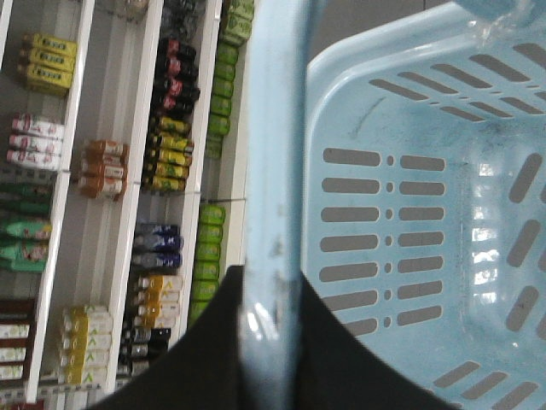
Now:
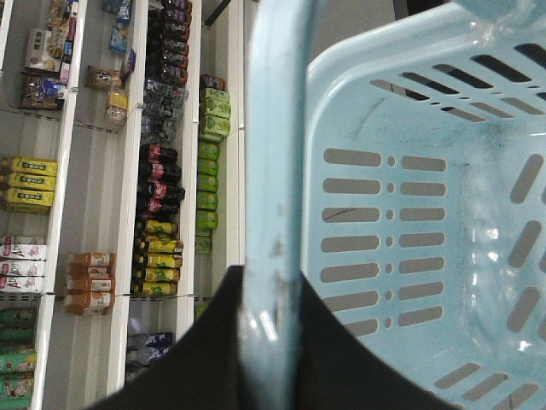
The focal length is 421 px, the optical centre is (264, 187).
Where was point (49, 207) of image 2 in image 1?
[67, 90]
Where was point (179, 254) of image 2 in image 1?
[190, 153]
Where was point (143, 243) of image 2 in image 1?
[156, 137]
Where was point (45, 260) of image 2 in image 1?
[62, 140]
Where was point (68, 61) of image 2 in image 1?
out of view
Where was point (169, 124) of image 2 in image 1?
[190, 20]
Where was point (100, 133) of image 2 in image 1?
[120, 22]
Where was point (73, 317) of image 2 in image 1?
[86, 199]
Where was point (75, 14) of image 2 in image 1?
out of view
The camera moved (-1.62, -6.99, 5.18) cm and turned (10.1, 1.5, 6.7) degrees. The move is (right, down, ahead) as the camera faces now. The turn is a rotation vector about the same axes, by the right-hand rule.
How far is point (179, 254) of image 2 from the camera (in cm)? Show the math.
Match in image 1: (190, 153)
Lens distortion: small
Corrected for the turn = (190, 153) rotated by (-10.1, -1.5, -6.7) degrees = (179, 237)
Disparity in y = 237 - 254 = -17 px
Pixels from centre = 237 - 187 = 50 px
Depth = (focal length × move down - pixels from centre × move ahead) / disparity = (421 × (-6.99) - 50 × 5.18) / (-17) = (-2942.79 - 259) / (-17) = -3201.79 / (-17) = 188.3 cm
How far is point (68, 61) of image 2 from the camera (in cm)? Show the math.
Match in image 1: out of view, so can't triangulate
Depth by eye ≈ 183.2 cm
